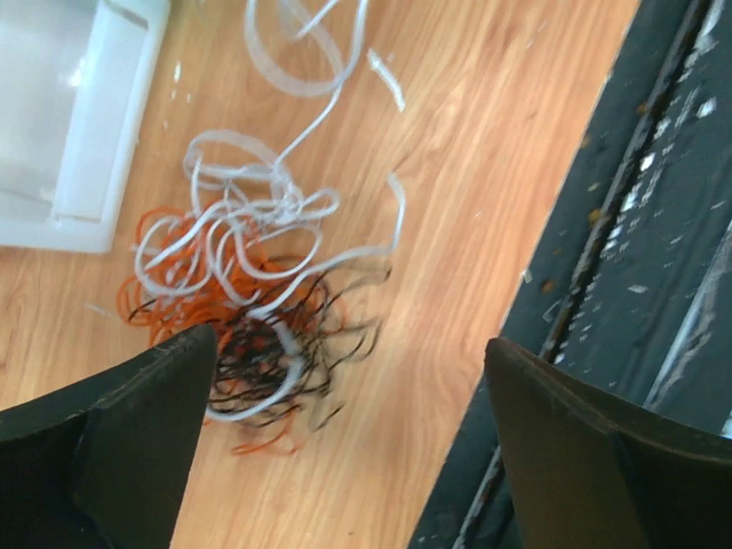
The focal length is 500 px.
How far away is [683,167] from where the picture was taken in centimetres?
28.0

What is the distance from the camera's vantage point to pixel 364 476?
0.292 metres

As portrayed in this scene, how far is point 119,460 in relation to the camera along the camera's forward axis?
0.089m

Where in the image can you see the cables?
[247, 286]

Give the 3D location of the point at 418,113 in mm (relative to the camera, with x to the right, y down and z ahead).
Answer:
(27, -84, 261)

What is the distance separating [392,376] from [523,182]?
130 mm

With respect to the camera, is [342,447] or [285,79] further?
[342,447]

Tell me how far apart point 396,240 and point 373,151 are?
0.049 m

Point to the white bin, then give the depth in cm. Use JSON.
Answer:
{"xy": [114, 125], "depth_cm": 21.3}

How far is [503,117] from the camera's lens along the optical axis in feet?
0.872

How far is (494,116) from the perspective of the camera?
0.265 meters

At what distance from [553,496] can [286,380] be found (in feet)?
0.627

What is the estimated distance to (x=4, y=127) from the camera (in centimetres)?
24.1

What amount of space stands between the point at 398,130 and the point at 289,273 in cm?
9.5

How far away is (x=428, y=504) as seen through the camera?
0.309 m

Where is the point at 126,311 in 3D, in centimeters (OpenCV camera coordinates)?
(-13.0, 2.0, 26.3)

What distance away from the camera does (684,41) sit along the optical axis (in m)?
0.271

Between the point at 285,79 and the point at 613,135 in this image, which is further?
the point at 613,135
